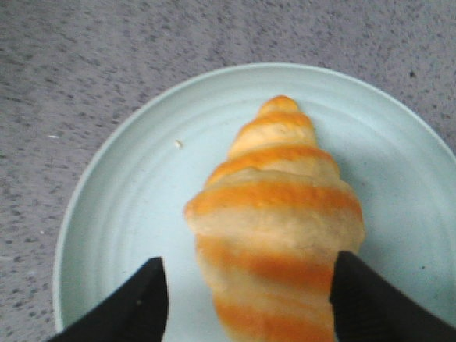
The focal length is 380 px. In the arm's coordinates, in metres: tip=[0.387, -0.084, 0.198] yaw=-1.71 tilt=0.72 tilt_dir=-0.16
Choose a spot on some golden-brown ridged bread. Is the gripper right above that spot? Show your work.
Golden-brown ridged bread: at (273, 216)
Spot straight below the gripper: (253, 292)
Gap right in the image ≈ 0.009 m
Gap up in the image ≈ 0.029 m
Image right, in the arm's axes = (cos(yaw), sin(yaw)) = (cos(-1.71), sin(-1.71)) = (-0.139, -0.990)
Image up, in the arm's axes = (-sin(yaw), cos(yaw)) = (0.990, -0.139)
Move = gap right × image right + gap up × image up = 0.009 × (-0.139, -0.990) + 0.029 × (0.990, -0.139) = (0.027, -0.013) m
Goal = tip + move = (0.387, -0.084) + (0.027, -0.013) = (0.414, -0.097) m
Length of the move = √(0.027² + (-0.013)²) = 0.030 m
Lined up (within 0.02 m)? 0.030 ≥ 0.02, so no
